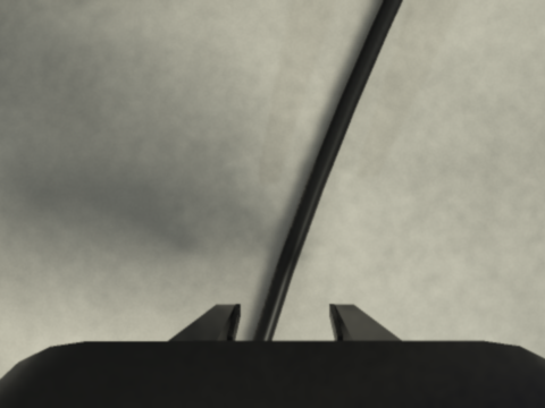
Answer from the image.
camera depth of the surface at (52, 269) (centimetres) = 16.6
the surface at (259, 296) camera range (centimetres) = 16.7
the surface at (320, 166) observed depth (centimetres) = 16.2
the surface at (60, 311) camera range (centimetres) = 16.6
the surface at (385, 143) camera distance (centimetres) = 16.9
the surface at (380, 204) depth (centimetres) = 16.9
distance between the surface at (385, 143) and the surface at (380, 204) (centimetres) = 2.3
